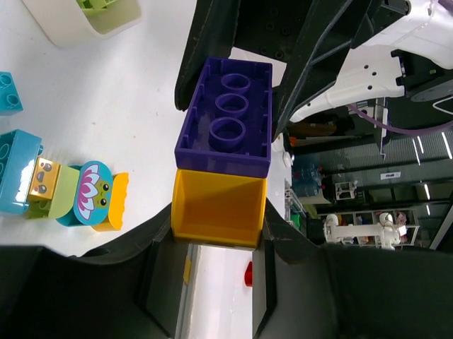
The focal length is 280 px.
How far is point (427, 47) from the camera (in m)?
0.33
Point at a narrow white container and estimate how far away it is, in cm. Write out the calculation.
Pixel: (61, 19)
Endpoints: (39, 24), (135, 24)
Size in pixels = 135 - 39 = 96 px
Actual size ≈ 9.3 cm
Depth = focal length · actual size / size in pixels = 280 · 9.3 / 96 = 27.1 cm
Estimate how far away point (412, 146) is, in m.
4.04
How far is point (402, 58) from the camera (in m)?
0.43
